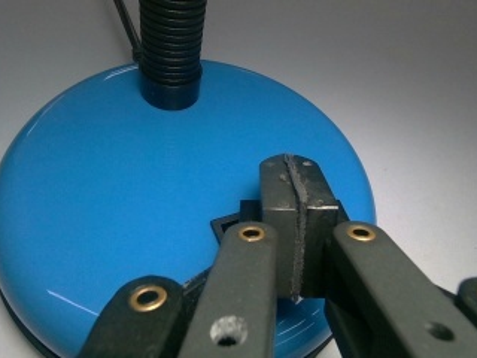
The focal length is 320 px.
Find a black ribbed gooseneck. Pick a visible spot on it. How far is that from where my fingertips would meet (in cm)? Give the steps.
Where the fingertips would meet: at (280, 184), depth ≈ 11.2 cm
Black ribbed gooseneck: at (172, 18), depth ≈ 10.6 cm
Forward = object depth - fingertip depth = 10.6 - 11.2 = -0.6 cm
Right of the fingertips ≈ -3.6 cm
Down from the fingertips ≈ -5.5 cm
Straight-line distance = √(forward² + right² + down²) = √((-0.6)² + (-3.6)² + (-5.5)²) = 6.6 cm
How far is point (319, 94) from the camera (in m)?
0.20
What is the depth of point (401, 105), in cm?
20.4
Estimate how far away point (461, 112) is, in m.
0.21
